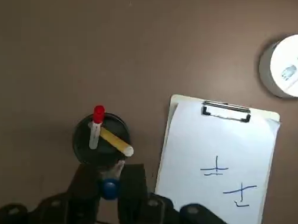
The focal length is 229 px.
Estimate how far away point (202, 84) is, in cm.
45.0
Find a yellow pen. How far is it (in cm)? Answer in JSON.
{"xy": [115, 141], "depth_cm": 35.3}
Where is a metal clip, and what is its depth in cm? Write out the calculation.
Position in the image: (225, 110)
Opposite edges: (201, 107), (250, 116)
Apparent span = sqrt((250 - 201)^2 + (116 - 107)^2) = 50 px
True span: about 9.9 cm
Depth = focal length * true span / apparent span = 229 * 9.9 / 50 = 45.3 cm
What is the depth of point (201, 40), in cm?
45.0
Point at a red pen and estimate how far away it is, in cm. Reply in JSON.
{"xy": [96, 121], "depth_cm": 33.4}
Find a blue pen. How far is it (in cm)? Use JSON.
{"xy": [109, 189], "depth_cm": 12.8}
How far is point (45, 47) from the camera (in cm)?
44.1
